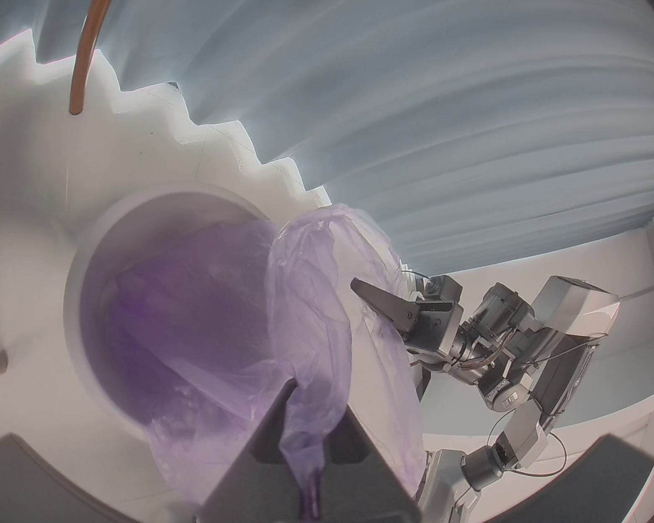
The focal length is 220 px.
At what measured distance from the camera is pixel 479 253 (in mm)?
1411

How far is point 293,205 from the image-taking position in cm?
71.6

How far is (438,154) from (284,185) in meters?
0.513

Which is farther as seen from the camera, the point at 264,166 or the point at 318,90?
the point at 264,166

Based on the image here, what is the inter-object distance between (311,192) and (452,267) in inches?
59.99

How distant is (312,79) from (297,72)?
39mm

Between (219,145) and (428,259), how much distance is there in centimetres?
149.9

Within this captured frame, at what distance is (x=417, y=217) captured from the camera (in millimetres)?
967

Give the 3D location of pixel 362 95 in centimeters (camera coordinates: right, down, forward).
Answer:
(8.1, -34.7, 38.9)

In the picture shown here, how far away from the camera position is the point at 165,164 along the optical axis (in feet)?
1.149

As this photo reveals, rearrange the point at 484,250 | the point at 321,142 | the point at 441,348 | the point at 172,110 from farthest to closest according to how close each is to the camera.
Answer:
the point at 484,250, the point at 321,142, the point at 172,110, the point at 441,348

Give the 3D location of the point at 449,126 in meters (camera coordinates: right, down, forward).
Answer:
(0.331, -0.355, 0.484)

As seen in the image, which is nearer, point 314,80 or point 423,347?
point 423,347

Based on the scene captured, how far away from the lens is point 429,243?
4.140 feet

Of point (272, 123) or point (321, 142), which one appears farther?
point (321, 142)

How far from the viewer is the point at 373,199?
836mm

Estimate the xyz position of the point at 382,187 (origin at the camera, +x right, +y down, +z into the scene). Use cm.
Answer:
(20.6, -27.1, 77.4)

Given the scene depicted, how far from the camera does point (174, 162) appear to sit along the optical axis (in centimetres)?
36.8

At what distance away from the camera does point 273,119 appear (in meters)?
0.478

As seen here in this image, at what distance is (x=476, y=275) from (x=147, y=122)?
2.358 m

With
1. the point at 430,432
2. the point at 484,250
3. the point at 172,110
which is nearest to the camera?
the point at 172,110

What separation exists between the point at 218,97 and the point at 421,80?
400 mm

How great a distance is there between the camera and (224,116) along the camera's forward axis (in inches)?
16.27
